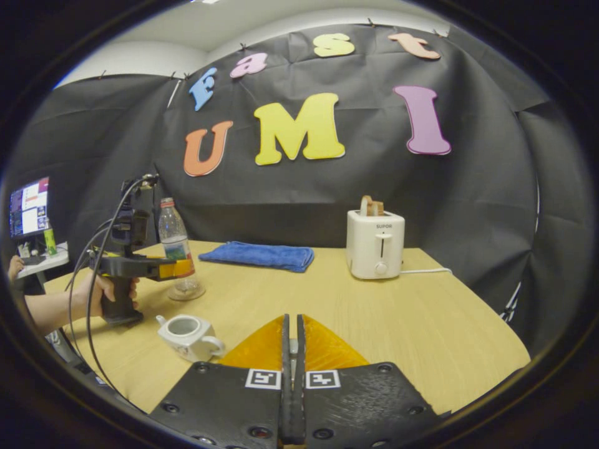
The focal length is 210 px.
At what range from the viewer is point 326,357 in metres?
0.082

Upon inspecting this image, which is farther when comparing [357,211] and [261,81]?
[261,81]

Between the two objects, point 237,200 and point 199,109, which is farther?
point 199,109

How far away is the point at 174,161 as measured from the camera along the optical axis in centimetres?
86.0

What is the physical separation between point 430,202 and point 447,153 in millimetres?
195

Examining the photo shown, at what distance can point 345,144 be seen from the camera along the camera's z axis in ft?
1.930

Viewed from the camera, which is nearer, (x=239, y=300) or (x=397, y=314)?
(x=397, y=314)

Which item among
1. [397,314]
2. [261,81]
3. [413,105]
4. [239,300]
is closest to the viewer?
[397,314]

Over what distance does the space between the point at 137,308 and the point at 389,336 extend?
1.522 ft

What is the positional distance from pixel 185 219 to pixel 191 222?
0.166 ft

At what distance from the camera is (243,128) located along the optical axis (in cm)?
73.3

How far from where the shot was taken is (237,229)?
787 millimetres

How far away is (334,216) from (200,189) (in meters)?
0.601

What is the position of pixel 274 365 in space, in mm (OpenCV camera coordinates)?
(-12, 78, 74)

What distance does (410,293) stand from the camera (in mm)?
343

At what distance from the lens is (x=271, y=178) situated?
0.706 meters

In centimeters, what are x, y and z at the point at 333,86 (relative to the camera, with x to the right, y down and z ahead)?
(12.9, -58.6, 56.6)

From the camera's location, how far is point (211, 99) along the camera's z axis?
2.613ft

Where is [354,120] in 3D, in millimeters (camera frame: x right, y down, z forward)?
(181, -392, 558)

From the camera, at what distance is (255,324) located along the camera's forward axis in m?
0.278

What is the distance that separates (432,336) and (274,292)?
317mm

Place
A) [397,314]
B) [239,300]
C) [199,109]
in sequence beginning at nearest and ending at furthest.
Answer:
[397,314], [239,300], [199,109]

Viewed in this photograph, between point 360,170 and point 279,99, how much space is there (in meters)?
0.477
